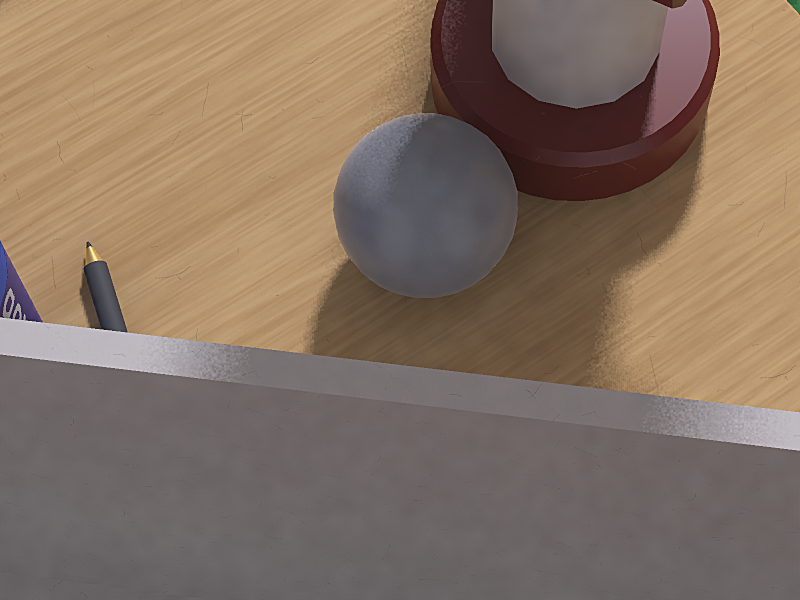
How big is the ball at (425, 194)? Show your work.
True span ~ 6.5 cm
Opposite edges: (425, 113), (425, 297)
Span in the image = 297 - 113 = 184 px
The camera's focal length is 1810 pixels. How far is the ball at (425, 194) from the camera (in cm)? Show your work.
Distance from the camera = focal length * true span / span in the image = 1810 * 6.5 / 184 = 63.9 cm
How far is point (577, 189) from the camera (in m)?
0.68
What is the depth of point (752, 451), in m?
0.42
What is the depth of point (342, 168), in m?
0.65
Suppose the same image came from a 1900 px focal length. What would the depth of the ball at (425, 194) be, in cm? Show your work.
Distance from the camera = focal length * true span / span in the image = 1900 * 6.5 / 184 = 67.1 cm
